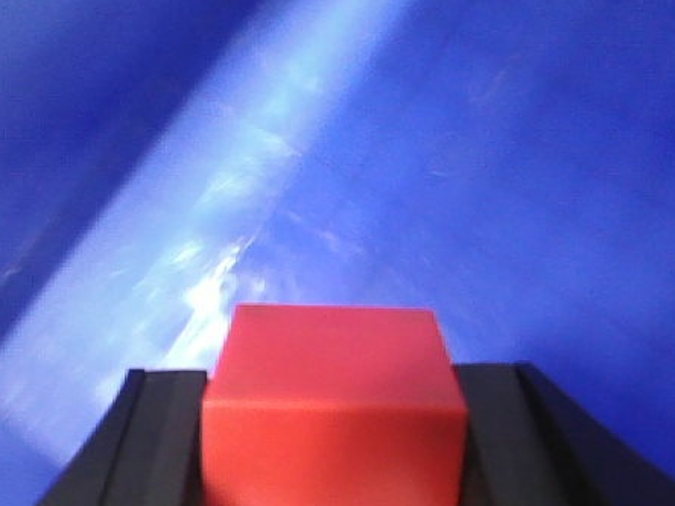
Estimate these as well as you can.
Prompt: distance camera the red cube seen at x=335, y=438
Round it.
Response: 10 centimetres

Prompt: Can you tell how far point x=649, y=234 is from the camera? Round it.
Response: 35 centimetres

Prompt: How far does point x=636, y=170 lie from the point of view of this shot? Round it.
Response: 36 centimetres

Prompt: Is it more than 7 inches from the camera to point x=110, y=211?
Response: Yes

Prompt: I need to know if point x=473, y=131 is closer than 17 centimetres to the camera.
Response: No

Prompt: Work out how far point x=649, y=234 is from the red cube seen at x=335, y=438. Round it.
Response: 29 centimetres

